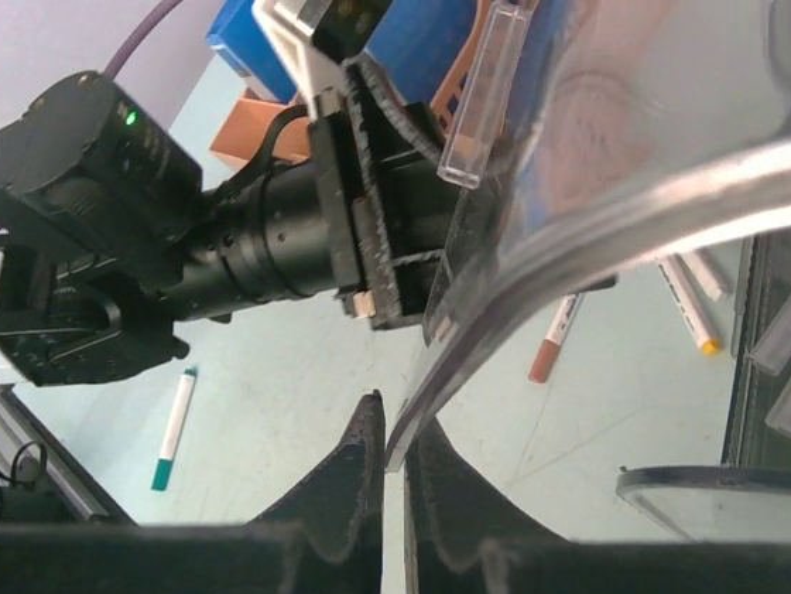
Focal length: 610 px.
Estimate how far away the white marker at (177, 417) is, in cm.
61.0
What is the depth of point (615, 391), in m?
0.41
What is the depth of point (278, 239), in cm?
25.2
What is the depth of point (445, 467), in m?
0.10
